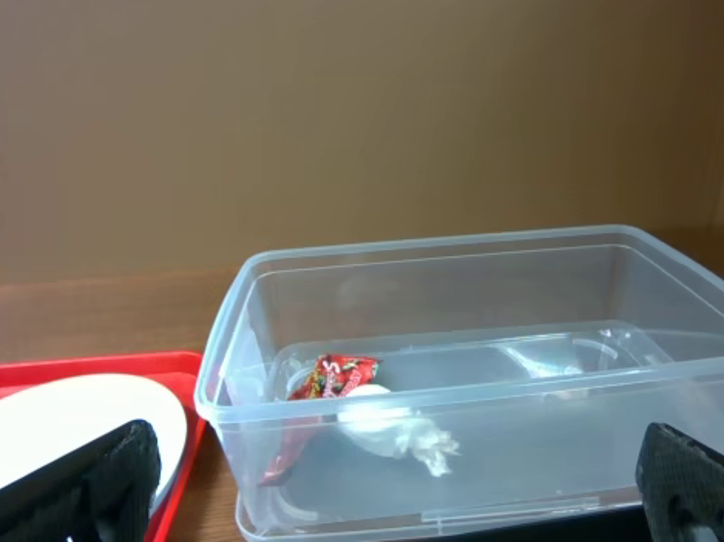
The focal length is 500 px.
Operator: find the forward offset of the red wrapper from the fingertips along the approach axis
Roughly is fine.
Robot: 25 centimeters
Operator: How far across, left or right, is the red wrapper from the jaws? Roughly is fine.
Robot: Left: 4 centimeters
